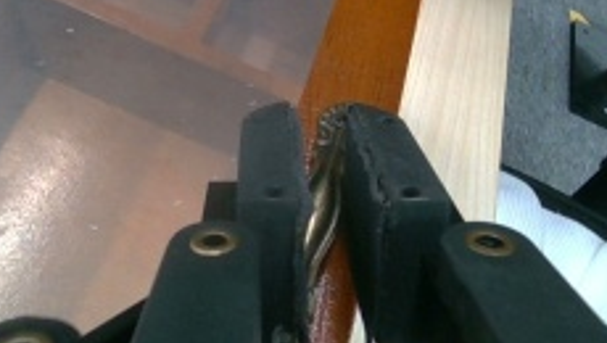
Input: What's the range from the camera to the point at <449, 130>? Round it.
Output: 29 centimetres
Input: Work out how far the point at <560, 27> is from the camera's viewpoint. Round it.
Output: 165 centimetres
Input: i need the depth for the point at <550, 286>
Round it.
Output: 7 centimetres
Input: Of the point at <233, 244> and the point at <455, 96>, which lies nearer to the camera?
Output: the point at <233, 244>
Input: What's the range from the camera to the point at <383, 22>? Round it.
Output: 17 centimetres
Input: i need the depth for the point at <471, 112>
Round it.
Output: 30 centimetres
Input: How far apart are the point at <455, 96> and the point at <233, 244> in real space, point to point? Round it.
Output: 25 centimetres
